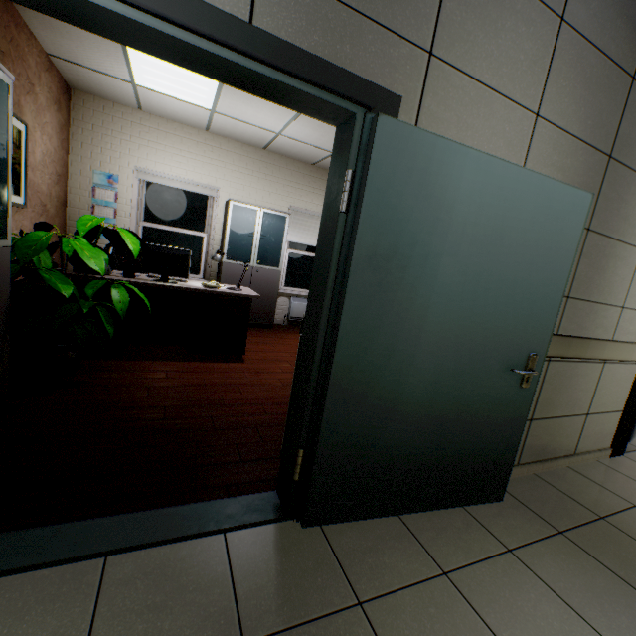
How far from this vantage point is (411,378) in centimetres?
169

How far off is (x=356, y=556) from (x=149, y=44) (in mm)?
2371

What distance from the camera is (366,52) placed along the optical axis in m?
1.36

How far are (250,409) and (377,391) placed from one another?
162 centimetres

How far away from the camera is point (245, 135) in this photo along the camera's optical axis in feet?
17.6

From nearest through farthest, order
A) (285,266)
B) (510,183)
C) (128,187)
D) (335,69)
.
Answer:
(335,69) < (510,183) < (128,187) < (285,266)

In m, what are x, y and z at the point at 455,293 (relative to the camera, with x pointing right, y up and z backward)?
(0.72, 0.13, -1.67)

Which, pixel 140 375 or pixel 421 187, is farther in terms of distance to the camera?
pixel 140 375

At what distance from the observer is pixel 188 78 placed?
3.80 metres

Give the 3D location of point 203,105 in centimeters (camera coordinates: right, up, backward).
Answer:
(-162, 299, -449)

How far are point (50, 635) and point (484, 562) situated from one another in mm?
1908

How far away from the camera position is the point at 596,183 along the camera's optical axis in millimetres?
2178

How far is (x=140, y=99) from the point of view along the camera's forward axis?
4.65 meters

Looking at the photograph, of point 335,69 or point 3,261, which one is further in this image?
point 3,261

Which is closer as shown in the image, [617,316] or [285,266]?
[617,316]

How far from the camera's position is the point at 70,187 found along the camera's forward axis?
4934 millimetres

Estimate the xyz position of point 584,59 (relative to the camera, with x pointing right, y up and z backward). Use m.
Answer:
(1.57, 1.53, -1.88)

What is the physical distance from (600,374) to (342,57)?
3.20m

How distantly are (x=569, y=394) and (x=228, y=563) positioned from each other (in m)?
2.82

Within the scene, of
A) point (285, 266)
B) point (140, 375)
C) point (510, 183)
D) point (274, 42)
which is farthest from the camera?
point (285, 266)

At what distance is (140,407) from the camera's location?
261 cm

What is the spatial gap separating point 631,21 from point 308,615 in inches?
145

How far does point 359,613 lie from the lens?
133 cm
